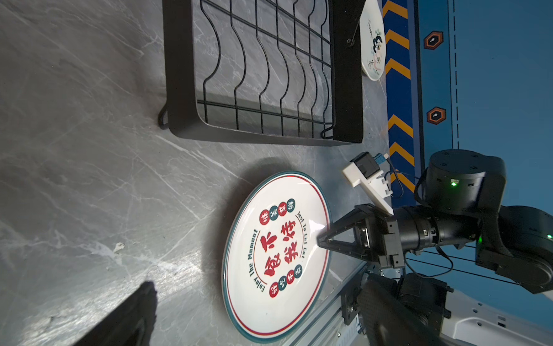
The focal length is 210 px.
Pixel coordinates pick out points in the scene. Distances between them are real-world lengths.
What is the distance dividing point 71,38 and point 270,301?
31.7 centimetres

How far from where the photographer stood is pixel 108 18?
0.156 m

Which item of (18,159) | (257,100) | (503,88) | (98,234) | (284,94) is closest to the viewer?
(18,159)

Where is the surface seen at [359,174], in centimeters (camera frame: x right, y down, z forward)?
(11.8, 0.2, 31.6)

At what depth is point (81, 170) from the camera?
0.144 meters

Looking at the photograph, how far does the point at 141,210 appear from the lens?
173mm

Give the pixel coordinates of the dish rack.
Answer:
[182, 86]

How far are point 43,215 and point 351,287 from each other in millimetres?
489

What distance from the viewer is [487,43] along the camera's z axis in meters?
0.567

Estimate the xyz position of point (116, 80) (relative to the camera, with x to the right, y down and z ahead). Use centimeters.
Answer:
(-12.9, -6.9, 15.9)

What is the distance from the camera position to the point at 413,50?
2.174 feet

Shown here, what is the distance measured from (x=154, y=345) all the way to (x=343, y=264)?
363mm

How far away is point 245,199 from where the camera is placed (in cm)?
25.6

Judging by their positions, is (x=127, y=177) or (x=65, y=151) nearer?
(x=65, y=151)

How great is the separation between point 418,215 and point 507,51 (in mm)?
530

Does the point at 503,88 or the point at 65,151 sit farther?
the point at 503,88

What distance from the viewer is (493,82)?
1.862 ft

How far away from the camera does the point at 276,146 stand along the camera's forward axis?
0.294m
